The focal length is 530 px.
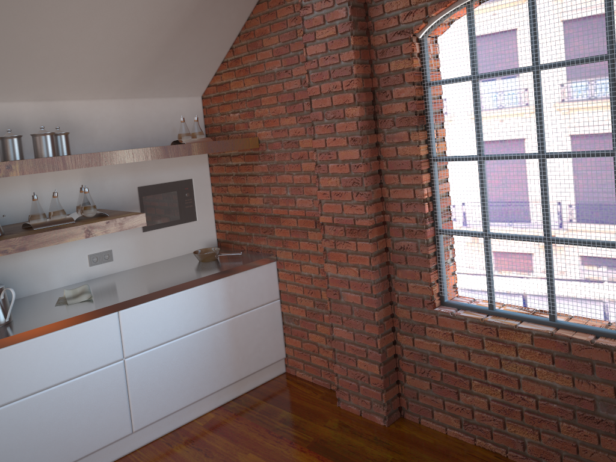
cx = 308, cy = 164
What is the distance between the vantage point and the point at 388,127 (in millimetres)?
2936

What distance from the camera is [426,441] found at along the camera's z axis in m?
2.85

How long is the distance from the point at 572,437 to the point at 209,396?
2.08 m

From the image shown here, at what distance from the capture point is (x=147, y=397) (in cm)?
306

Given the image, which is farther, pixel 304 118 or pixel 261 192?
pixel 261 192

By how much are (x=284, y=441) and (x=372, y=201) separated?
4.70ft

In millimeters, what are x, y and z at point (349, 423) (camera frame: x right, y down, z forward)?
(244, 1510, 3089)

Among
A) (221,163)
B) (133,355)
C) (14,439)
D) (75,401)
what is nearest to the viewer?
(14,439)

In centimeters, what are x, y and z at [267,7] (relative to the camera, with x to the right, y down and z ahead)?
(-27, -105, 354)

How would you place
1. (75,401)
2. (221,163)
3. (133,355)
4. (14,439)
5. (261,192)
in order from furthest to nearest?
(221,163)
(261,192)
(133,355)
(75,401)
(14,439)

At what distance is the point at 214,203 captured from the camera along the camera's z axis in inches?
168

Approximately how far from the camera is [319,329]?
3.52 metres

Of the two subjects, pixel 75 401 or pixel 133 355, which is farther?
pixel 133 355

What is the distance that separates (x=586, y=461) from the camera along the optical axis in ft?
7.80

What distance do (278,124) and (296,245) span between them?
0.83 meters

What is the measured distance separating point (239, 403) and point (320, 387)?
1.79ft

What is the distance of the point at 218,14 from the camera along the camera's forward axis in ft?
11.5

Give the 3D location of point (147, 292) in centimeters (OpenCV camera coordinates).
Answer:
(-95, 75, 312)

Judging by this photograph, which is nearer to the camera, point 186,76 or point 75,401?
point 75,401

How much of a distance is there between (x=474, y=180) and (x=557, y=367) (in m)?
3.89

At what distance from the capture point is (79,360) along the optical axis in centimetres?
280

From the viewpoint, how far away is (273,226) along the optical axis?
148 inches

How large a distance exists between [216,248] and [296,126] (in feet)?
3.63
